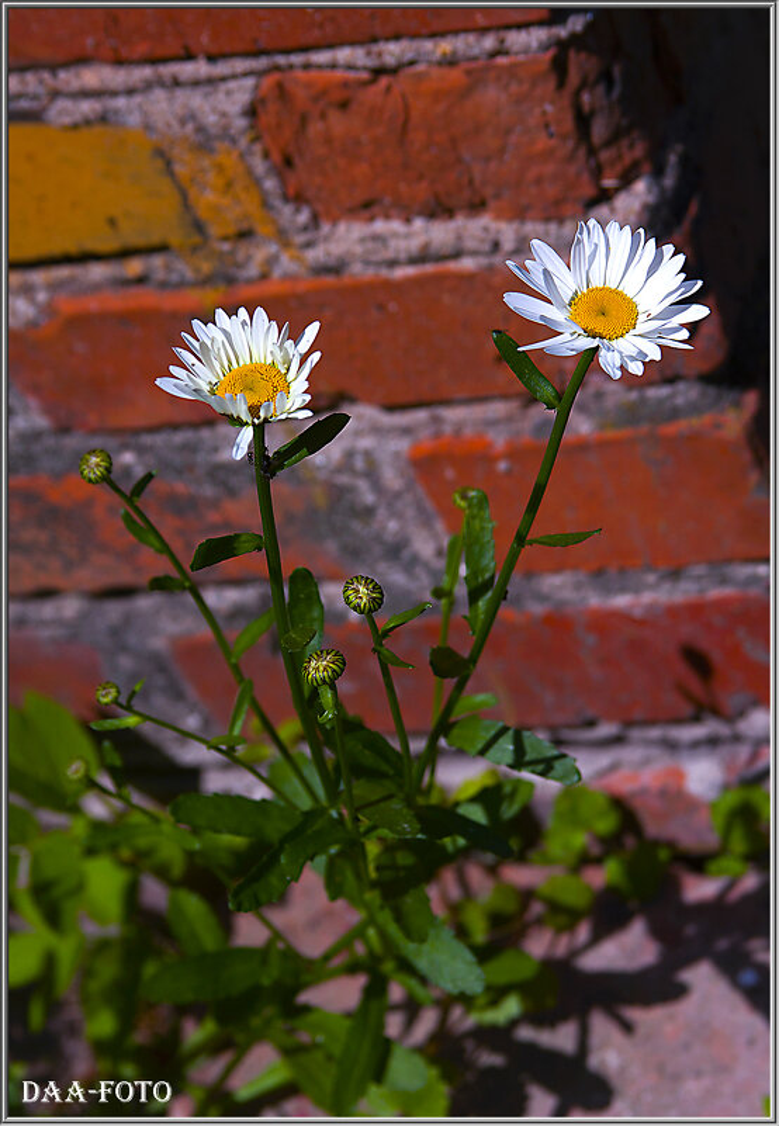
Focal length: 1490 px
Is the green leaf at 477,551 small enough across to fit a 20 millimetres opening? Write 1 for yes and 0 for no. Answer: 1
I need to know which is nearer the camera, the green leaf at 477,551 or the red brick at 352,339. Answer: the green leaf
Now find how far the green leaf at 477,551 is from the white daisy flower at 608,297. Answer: about 96 millimetres
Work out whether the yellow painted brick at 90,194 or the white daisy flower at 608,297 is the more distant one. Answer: the yellow painted brick
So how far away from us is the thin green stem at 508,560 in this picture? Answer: about 418 millimetres
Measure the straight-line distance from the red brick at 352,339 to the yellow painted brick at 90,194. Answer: about 112 millimetres
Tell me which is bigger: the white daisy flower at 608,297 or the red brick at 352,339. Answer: the red brick
